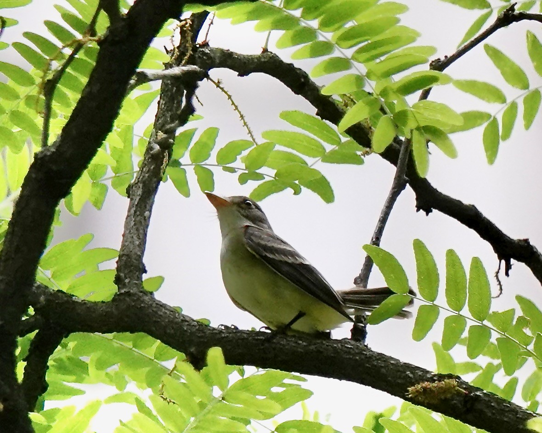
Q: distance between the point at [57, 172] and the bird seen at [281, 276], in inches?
7.3
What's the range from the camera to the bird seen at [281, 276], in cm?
50.1
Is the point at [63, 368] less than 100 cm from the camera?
yes
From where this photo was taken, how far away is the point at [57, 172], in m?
0.343
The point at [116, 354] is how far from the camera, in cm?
43.8
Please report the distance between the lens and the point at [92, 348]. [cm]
43.3
